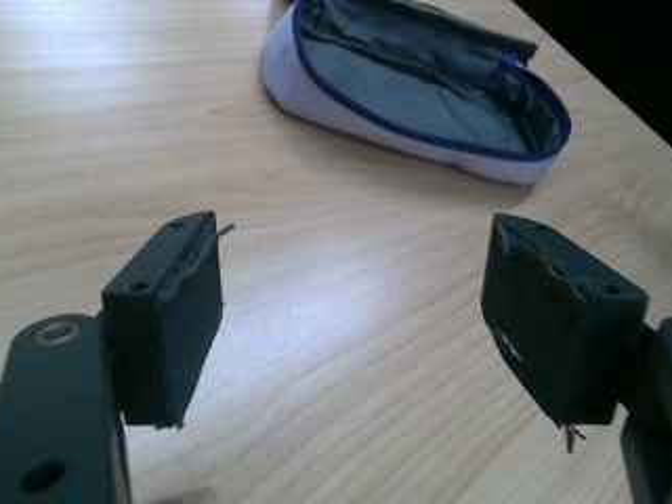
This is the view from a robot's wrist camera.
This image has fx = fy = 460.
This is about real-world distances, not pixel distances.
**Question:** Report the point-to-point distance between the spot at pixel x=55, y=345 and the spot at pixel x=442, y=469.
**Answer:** Around 17 cm

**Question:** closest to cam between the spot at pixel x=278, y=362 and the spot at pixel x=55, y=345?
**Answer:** The spot at pixel x=55, y=345

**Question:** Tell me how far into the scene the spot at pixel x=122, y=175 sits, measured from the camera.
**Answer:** Around 22 cm

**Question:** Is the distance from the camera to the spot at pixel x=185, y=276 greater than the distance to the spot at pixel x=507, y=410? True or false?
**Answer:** False

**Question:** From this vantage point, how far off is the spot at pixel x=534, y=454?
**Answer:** Around 22 cm

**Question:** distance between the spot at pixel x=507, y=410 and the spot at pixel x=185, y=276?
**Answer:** Around 20 cm

